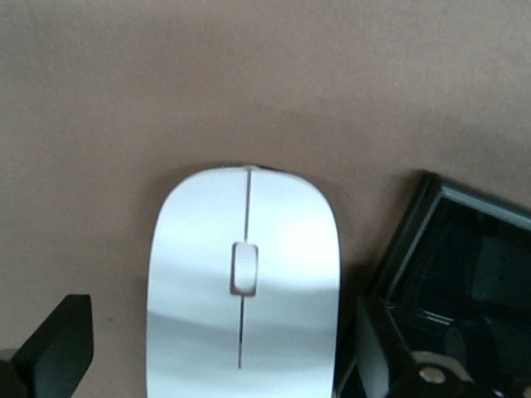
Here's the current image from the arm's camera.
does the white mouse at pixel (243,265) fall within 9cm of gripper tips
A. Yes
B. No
A.
